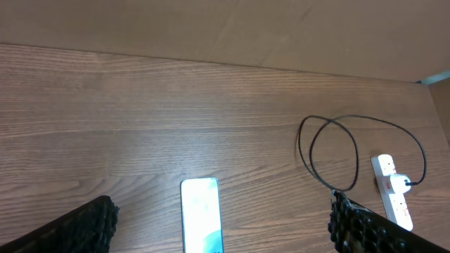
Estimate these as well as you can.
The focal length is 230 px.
Prompt: Distance from the end of the fingers to the phone at column 200, row 199, please.
Response: About 38 centimeters

